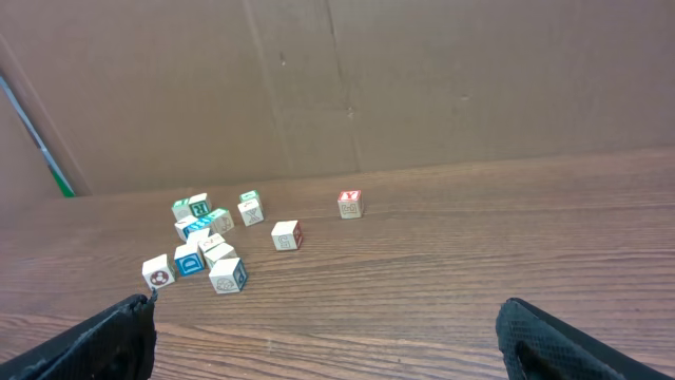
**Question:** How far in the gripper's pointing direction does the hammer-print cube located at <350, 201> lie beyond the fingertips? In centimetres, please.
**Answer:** Approximately 37.1 centimetres.

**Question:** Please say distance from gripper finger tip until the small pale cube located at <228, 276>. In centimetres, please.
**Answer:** Approximately 33.0 centimetres.

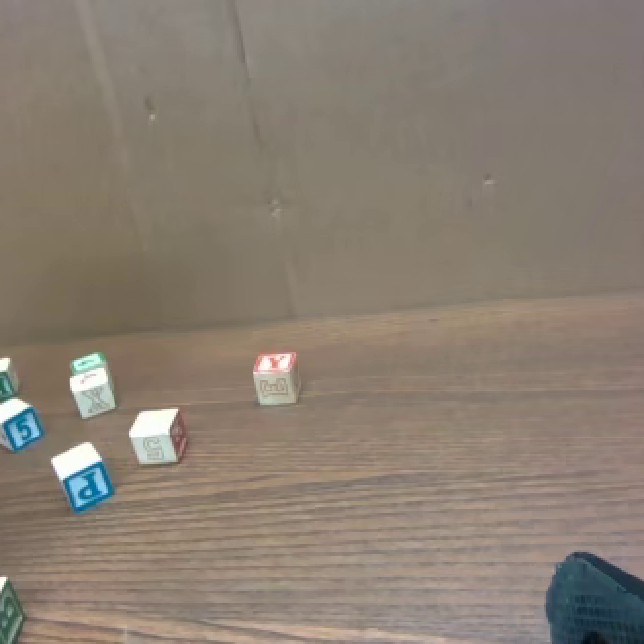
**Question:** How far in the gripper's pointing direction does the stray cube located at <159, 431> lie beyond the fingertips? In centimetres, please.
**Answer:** Approximately 31.2 centimetres.

